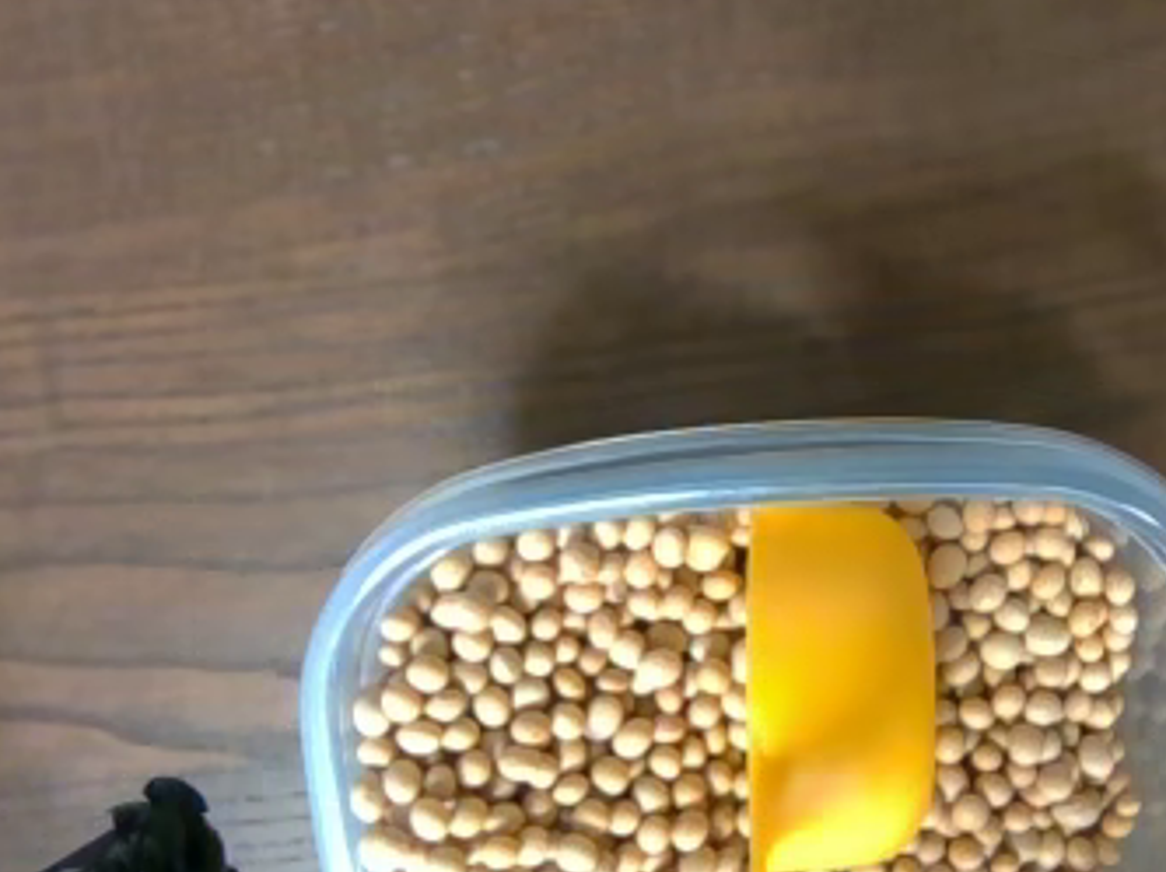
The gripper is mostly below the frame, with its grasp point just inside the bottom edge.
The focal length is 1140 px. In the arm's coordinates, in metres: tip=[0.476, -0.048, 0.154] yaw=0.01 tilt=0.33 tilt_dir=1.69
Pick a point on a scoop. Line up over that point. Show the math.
Scoop: pixel (838, 681)
Going straight down, the gripper lands at: (779, 590)
Error right in the image ≈ 0.010 m
Error up in the image ≈ -0.015 m
Image right, in the arm's axes = (cos(yaw), sin(yaw)) = (cos(0.01), sin(0.01)) = (1.000, 0.010)
Image up, in the arm's axes = (-sin(yaw), cos(yaw)) = (-0.010, 1.000)
Move = error right · image right + error up · image up = 0.010 · (1.000, 0.010) + (-0.015) · (-0.010, 1.000) = (0.010, -0.015) m
New position = tip + move = (0.476, -0.048) + (0.010, -0.015) = (0.486, -0.063) m
Distance to move = √(0.010² + (-0.015)²) = 0.018 m
Already lined up (within 0.02 m)? 0.018 < 0.02, so yes
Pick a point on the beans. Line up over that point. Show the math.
Beans: pixel (561, 768)
Going straight down, the gripper lands at: (779, 590)
Error right in the image ≈ -0.038 m
Error up in the image ≈ -0.033 m
Image right, in the arm's axes = (cos(yaw), sin(yaw)) = (cos(0.01), sin(0.01)) = (1.000, 0.010)
Image up, in the arm's axes = (-sin(yaw), cos(yaw)) = (-0.010, 1.000)
Move = error right · image right + error up · image up = -0.038 · (1.000, 0.010) + (-0.033) · (-0.010, 1.000) = (-0.038, -0.033) m
New position = tip + move = (0.476, -0.048) + (-0.038, -0.033) = (0.438, -0.081) m
Distance to move = √((-0.038)² + (-0.033)²) = 0.050 m
Already lined up (within 0.02 m)? 0.050 ≥ 0.02, so no
